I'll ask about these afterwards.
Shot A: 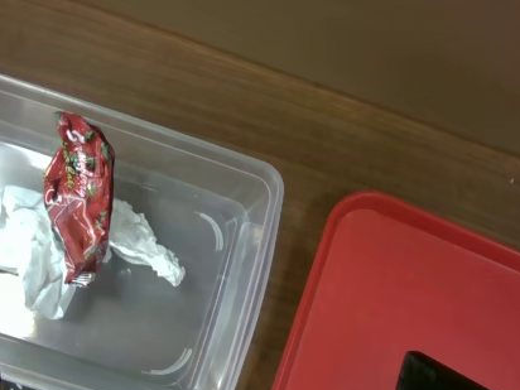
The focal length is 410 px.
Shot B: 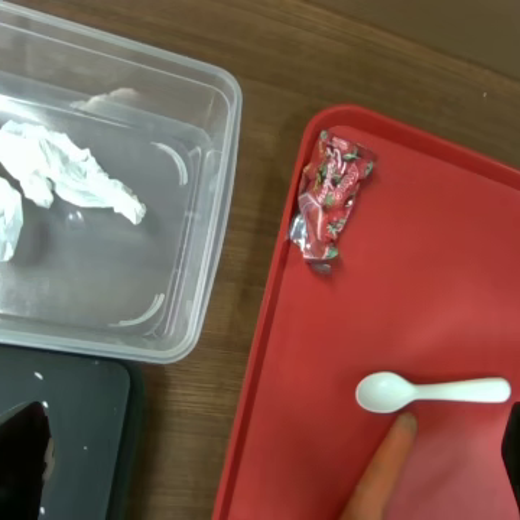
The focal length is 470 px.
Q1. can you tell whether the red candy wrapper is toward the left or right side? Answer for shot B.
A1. right

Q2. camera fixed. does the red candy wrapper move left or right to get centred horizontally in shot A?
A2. right

